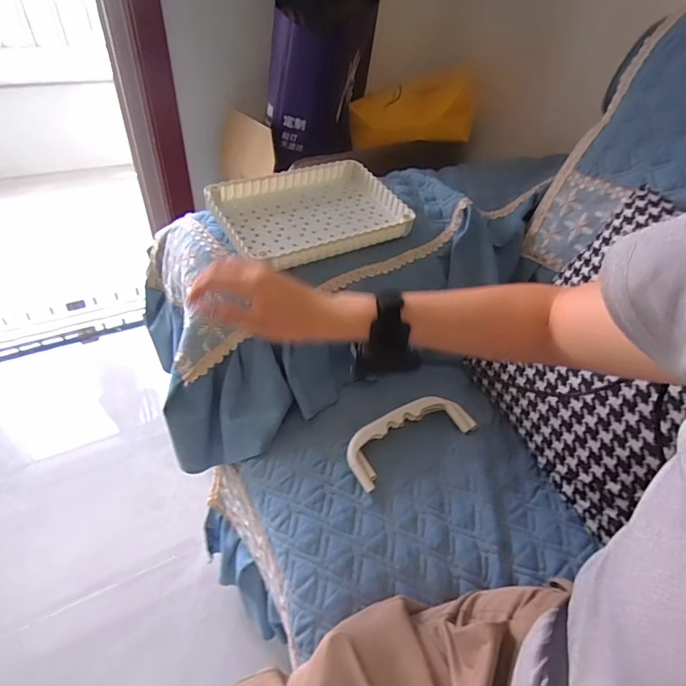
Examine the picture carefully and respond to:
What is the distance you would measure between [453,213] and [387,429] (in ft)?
1.297

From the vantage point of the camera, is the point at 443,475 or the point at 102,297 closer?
the point at 443,475

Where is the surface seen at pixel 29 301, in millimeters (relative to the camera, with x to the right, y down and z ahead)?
(-1504, -201, 2173)

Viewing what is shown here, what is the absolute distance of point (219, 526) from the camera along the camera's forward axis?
771 mm

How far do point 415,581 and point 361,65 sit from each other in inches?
43.78

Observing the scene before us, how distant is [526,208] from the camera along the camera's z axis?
828 mm

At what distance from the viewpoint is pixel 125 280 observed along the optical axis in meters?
2.205

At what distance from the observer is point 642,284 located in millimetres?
227

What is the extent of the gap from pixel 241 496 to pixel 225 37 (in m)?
1.002

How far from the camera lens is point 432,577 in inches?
20.47

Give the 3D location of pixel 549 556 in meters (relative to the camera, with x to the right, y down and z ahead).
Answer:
(0.246, 0.255, 0.542)

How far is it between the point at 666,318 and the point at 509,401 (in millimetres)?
457

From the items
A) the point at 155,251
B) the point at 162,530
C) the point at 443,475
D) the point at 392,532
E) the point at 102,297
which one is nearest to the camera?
the point at 392,532

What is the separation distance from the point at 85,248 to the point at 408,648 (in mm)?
2403

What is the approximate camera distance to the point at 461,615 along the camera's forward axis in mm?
432

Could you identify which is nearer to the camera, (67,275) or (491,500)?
(491,500)

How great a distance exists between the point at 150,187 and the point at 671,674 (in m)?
1.347

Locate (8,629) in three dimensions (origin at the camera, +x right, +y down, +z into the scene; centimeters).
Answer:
(-57.5, 49.2, 77.9)

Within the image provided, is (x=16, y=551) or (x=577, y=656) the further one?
(x=16, y=551)

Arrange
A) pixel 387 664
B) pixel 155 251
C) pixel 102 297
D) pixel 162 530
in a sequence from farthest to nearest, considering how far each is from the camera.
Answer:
pixel 102 297 > pixel 162 530 > pixel 155 251 > pixel 387 664

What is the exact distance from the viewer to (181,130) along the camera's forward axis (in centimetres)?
115.0

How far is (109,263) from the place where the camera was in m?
2.240

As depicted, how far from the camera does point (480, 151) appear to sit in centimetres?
106.0
